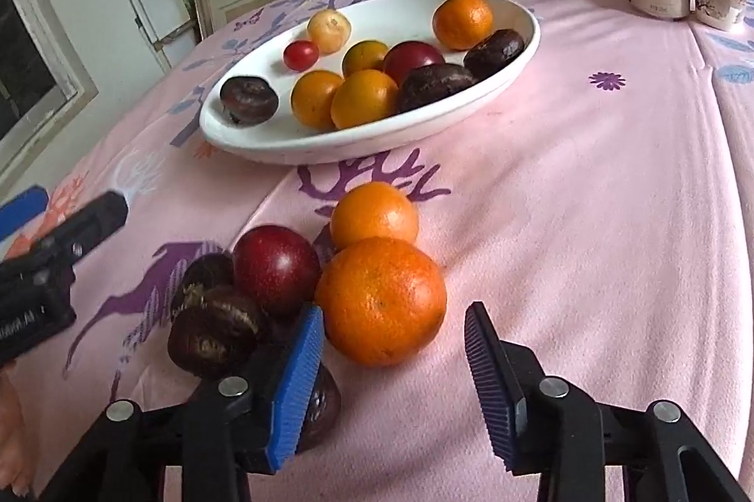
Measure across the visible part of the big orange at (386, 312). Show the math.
Physical size: about 4.3 cm
Opposite edges: (363, 239), (402, 361)
Size in pixels = sqrt((402 - 363)^2 + (361 - 239)^2) = 128 px
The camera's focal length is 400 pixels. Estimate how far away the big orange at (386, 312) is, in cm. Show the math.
Depth = focal length * physical size / size in pixels = 400 * 4.3 / 128 = 13.4 cm
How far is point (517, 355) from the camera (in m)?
0.085
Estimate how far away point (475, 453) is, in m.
0.109
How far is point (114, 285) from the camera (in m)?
0.213
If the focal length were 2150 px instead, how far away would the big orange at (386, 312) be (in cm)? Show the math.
Depth = focal length * physical size / size in pixels = 2150 * 4.3 / 128 = 72.2 cm
